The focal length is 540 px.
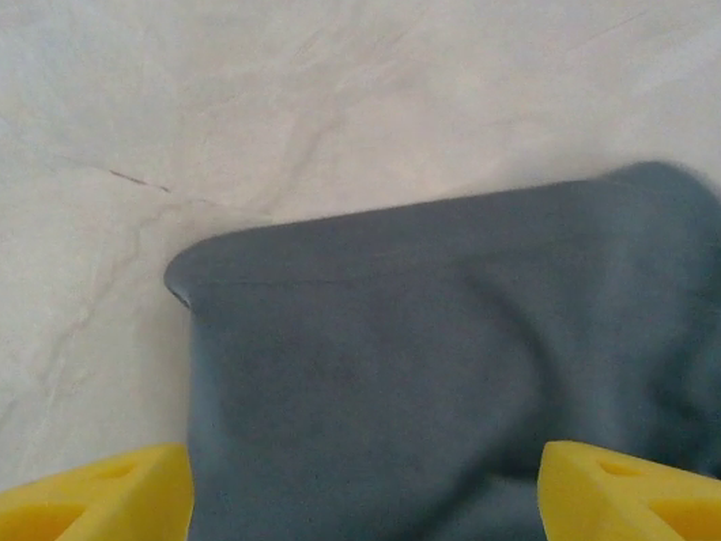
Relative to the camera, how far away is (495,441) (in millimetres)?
185

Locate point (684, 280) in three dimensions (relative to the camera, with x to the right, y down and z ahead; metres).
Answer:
(0.128, 0.004, 0.208)

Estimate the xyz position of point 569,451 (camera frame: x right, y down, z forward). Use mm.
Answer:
(33, 28, 83)

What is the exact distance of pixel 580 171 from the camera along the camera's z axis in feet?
0.651

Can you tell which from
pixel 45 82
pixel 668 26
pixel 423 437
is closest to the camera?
pixel 45 82

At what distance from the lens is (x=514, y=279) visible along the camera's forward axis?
186 mm

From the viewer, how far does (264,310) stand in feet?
0.538

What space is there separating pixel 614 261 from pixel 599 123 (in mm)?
52

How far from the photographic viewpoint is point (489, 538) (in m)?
0.182

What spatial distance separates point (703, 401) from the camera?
0.210 meters

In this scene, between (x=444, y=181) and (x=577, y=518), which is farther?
(x=444, y=181)

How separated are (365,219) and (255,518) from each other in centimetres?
10.2

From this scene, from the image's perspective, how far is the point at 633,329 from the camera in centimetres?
20.4

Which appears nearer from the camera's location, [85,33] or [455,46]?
[85,33]

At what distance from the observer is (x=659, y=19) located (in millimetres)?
203

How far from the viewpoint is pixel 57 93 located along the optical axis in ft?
0.506

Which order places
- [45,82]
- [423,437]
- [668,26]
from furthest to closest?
[668,26]
[423,437]
[45,82]

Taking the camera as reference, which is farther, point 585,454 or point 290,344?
point 290,344

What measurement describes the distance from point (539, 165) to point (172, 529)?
165mm

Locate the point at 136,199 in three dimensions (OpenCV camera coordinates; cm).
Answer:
(-6.8, -2.2, 16.1)

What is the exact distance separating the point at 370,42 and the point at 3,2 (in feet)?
0.354

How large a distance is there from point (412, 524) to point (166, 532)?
116mm
